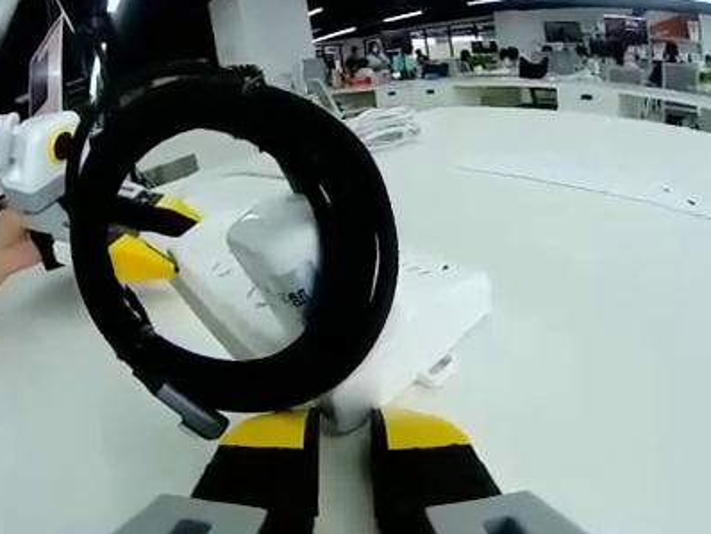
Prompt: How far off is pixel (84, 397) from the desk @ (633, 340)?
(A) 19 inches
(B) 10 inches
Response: (B) 10 inches

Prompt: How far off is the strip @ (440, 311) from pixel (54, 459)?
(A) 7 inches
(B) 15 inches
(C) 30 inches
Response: (A) 7 inches

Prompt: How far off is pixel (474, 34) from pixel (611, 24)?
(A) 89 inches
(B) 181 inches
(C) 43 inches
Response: (A) 89 inches

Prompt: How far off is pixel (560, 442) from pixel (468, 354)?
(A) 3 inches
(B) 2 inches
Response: (B) 2 inches

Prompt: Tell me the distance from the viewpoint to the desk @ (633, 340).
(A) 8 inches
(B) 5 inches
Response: (B) 5 inches

